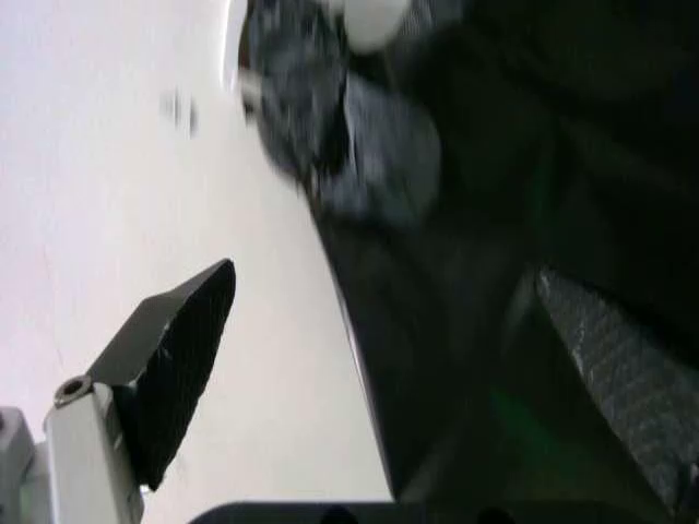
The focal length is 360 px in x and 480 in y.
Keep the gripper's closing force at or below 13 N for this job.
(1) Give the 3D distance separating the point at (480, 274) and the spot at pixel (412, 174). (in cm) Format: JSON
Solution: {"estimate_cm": 5.7}
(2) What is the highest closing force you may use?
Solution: 13 N
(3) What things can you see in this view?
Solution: A pale flat surface, a large dark area, a crumpled dark grey item, and two black textured gripper fingers.
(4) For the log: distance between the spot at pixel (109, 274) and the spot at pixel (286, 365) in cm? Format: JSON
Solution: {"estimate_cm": 20.2}
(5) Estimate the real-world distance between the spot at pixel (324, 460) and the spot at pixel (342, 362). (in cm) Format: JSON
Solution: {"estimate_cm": 12.9}
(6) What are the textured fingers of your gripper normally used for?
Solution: Gripping and holding objects.
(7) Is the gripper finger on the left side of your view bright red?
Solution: No, it's black.
